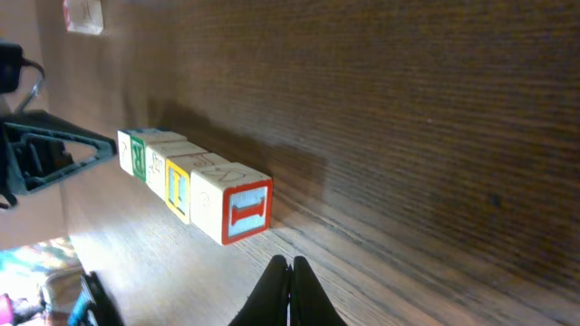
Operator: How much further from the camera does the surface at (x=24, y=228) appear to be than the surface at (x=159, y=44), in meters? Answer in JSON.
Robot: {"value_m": 0.563}
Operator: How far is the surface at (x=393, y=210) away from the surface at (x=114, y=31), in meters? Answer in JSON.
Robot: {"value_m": 0.335}
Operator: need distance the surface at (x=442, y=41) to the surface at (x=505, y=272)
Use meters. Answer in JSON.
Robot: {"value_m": 0.069}
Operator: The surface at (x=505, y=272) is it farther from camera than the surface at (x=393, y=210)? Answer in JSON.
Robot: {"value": false}
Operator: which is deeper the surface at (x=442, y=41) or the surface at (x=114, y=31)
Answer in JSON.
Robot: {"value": "surface at (x=114, y=31)"}
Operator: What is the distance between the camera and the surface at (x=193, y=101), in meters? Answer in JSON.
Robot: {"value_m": 0.201}
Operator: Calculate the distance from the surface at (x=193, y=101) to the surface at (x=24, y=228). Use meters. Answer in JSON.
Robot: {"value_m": 0.910}
